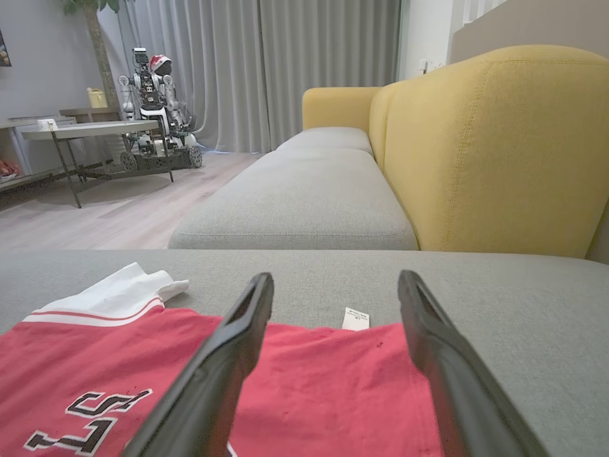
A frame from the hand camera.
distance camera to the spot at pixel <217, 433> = 64 mm
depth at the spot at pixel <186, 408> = 62 mm
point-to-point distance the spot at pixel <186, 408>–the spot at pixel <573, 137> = 642 mm
